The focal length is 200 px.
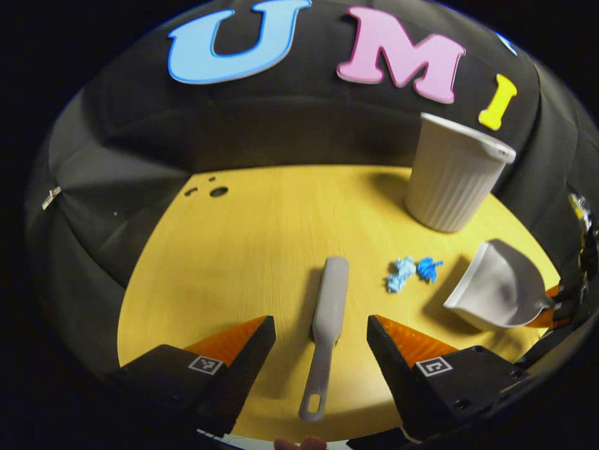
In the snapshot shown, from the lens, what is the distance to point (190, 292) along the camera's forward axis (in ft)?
0.895

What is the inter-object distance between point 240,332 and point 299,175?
0.495 m

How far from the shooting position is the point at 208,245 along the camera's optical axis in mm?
351

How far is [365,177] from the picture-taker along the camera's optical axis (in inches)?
21.39

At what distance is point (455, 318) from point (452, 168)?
29.4 centimetres

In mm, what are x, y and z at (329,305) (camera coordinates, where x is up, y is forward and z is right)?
(-106, 213, 33)

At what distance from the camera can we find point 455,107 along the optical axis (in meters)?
0.334

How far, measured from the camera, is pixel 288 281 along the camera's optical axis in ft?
0.974

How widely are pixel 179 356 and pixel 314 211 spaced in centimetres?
38.6

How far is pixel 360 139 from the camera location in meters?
0.478

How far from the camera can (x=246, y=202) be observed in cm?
45.3

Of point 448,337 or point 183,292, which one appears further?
point 183,292

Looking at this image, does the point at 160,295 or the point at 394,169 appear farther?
the point at 394,169

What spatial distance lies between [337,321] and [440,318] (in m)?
0.182

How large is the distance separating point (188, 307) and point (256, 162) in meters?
0.445

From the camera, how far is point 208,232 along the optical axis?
0.378 m

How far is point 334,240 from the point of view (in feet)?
1.183

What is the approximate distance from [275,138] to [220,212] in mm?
249

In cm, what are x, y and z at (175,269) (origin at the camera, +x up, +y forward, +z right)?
(-8.7, 30.4, -22.9)

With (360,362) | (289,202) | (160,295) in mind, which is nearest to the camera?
(360,362)

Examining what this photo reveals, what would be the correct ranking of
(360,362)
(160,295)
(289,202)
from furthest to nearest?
(289,202), (160,295), (360,362)

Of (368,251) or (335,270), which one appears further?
(368,251)

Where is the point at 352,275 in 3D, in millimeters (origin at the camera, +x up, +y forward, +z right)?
(-91, 302, 83)
